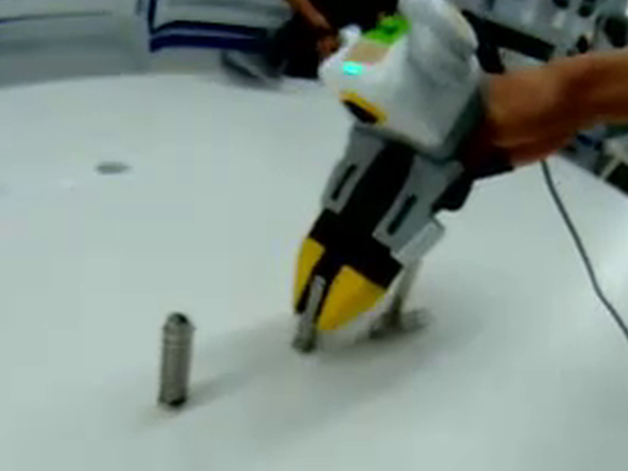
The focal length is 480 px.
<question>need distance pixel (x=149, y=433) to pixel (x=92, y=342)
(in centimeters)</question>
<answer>8.1</answer>
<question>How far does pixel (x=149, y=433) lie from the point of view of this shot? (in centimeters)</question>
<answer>22.4</answer>
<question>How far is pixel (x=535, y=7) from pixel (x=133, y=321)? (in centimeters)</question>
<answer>262.8</answer>
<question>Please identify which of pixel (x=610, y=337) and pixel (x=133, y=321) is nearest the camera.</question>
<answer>pixel (x=133, y=321)</answer>
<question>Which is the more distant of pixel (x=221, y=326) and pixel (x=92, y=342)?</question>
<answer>pixel (x=221, y=326)</answer>
